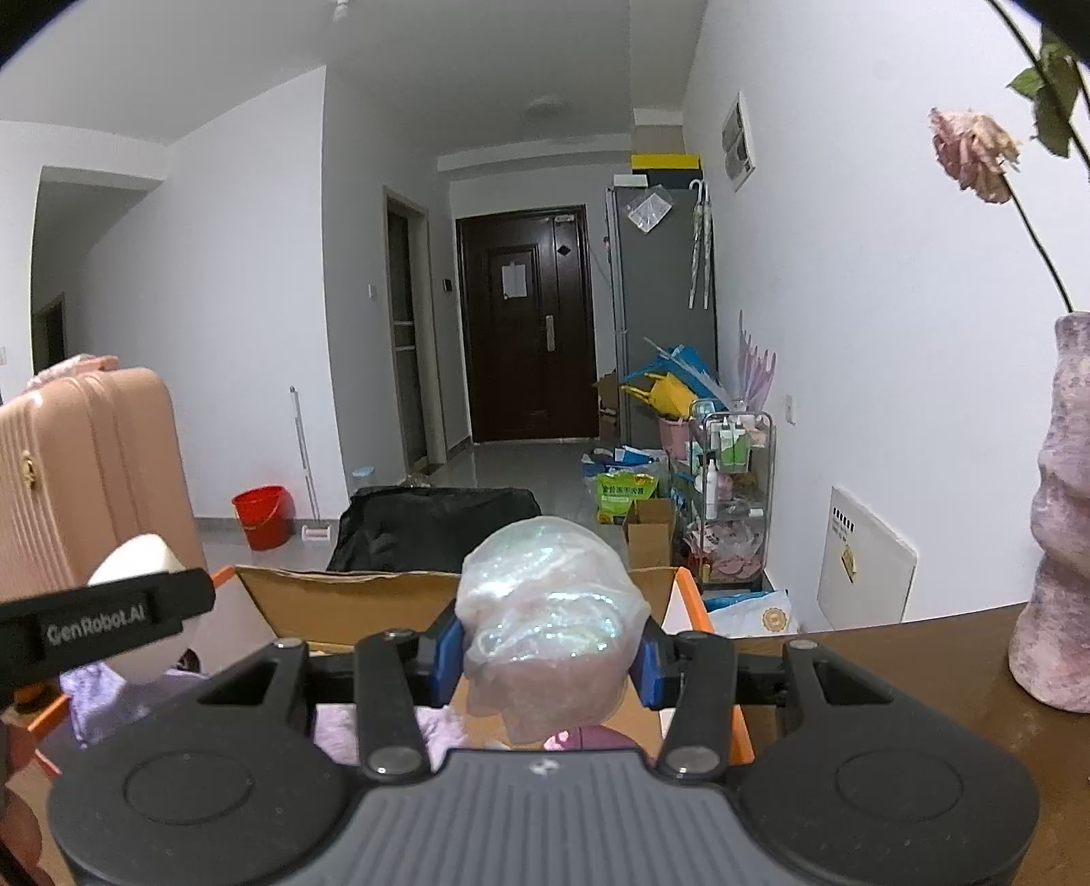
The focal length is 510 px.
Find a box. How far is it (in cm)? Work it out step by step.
Pixel: (648, 524)
Edges: (625, 533), (674, 533)
Apparent size = 674 - 625 = 49 px
Actual size ≈ 18.6 cm
Distance = focal length * actual size / apparent size = 510 * 18.6 / 49 = 193.6 cm
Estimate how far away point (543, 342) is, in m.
4.394
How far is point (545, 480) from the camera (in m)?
3.497
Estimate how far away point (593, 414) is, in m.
4.557
